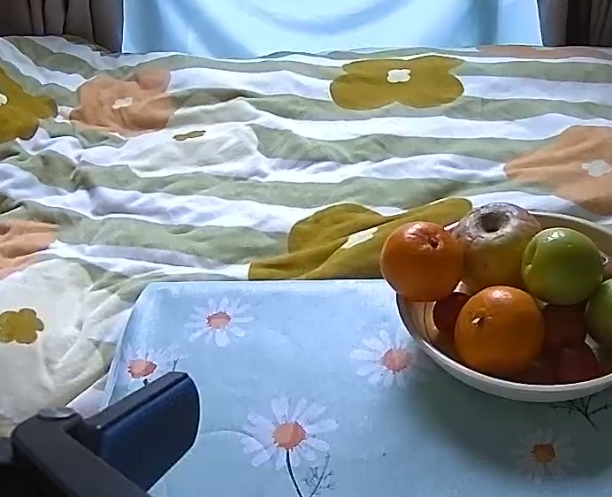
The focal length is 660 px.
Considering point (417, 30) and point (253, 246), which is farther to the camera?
point (417, 30)

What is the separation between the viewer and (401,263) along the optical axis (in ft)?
1.45

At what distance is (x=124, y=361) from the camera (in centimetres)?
48.2

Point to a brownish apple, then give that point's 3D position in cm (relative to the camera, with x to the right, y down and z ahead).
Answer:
(496, 239), at (13.5, -0.6, 45.5)

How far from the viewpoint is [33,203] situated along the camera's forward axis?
109.2cm

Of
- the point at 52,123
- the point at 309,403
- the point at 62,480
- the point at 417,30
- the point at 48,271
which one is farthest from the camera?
the point at 417,30

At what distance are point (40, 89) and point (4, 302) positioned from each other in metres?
0.73

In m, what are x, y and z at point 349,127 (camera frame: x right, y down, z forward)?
(0.076, -0.215, 1.167)

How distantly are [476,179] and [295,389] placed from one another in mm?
633

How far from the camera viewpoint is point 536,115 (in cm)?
113.6

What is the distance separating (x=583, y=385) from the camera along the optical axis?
370 mm

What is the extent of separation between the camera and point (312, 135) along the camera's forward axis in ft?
3.79

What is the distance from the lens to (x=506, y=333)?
1.303ft

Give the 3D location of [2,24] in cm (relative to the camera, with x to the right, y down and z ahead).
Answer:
(-84.4, -58.8, 158.7)

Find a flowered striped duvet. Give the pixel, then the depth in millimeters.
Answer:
(244,155), 1136 millimeters

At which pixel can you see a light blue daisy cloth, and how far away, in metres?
(332, 393), 0.445 metres

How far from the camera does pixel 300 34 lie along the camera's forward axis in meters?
1.72

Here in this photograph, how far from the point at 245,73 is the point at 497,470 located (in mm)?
1136

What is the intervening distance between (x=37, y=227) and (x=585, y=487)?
93.6cm

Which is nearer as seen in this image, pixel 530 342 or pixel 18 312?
pixel 530 342
